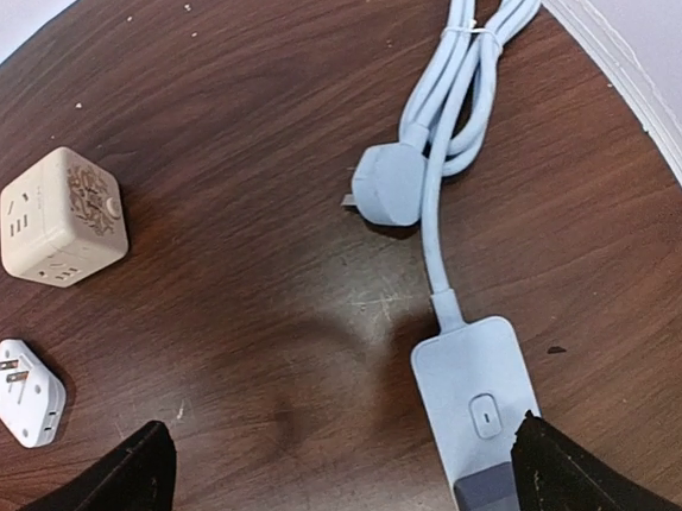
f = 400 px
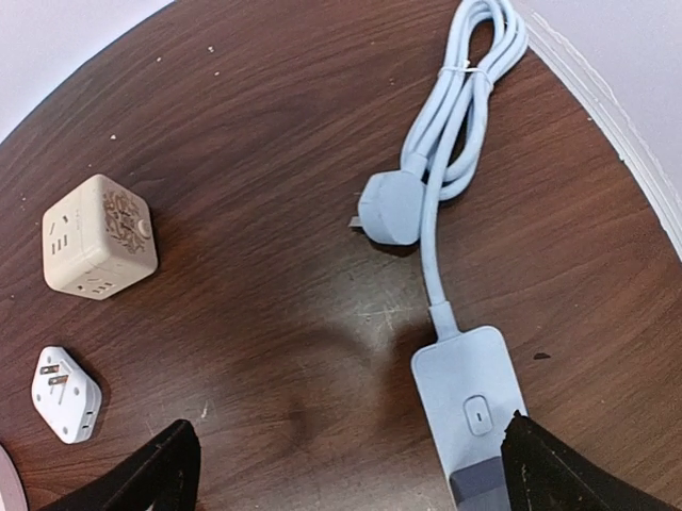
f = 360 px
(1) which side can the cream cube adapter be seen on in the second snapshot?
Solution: Left
